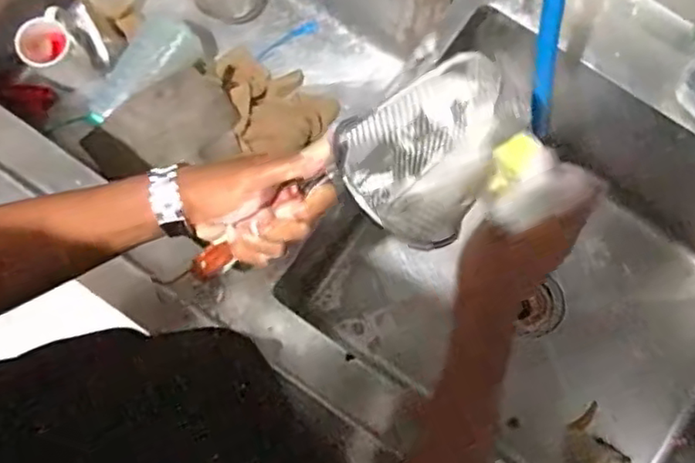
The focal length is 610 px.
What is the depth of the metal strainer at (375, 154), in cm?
50.2
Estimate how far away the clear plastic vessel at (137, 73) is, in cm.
94.5
